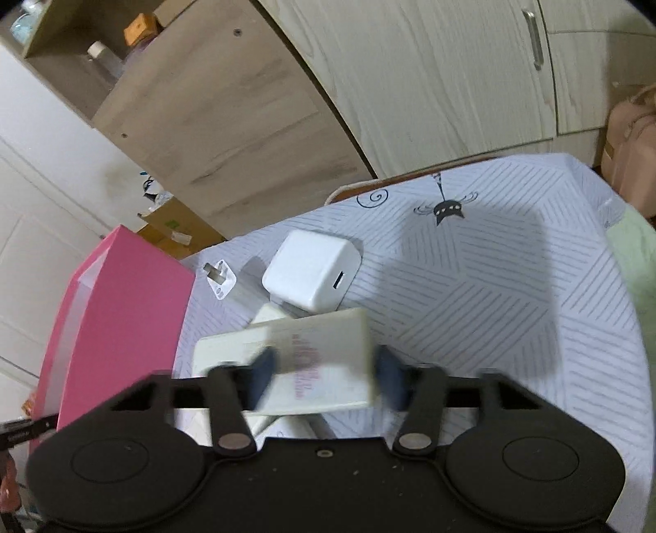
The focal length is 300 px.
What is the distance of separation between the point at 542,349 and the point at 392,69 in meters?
0.45

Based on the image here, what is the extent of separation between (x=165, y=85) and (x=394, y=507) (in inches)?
25.61

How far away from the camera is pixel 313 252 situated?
21.4 centimetres

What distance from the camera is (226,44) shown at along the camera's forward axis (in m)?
0.37

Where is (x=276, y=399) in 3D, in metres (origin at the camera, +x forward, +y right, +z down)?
(0.129, -0.021, 0.052)

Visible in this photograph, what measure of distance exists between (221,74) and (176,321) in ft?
1.41

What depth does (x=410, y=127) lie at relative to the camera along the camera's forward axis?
48.0cm

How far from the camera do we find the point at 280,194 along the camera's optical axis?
0.69 meters

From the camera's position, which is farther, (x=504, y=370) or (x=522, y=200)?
(x=522, y=200)

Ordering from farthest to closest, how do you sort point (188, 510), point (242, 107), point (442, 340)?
1. point (242, 107)
2. point (442, 340)
3. point (188, 510)

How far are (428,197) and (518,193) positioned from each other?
2.75 inches

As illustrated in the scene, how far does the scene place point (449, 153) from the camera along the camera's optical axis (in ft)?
1.70

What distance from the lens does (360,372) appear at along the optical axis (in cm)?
12.4

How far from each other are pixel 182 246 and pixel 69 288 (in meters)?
0.91

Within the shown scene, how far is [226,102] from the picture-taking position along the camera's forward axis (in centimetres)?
47.7

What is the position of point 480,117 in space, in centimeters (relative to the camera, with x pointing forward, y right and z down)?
(43.5, 27.8, -29.7)

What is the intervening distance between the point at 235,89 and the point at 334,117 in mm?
190

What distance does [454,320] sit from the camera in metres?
0.17

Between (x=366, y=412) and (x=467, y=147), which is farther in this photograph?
(x=467, y=147)

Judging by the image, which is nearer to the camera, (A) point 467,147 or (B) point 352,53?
(B) point 352,53

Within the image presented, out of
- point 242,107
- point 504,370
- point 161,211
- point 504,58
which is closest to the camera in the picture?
point 504,370

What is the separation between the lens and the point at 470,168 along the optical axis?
0.21 m

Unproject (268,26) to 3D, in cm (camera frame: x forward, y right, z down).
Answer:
(34.9, -8.9, -40.7)
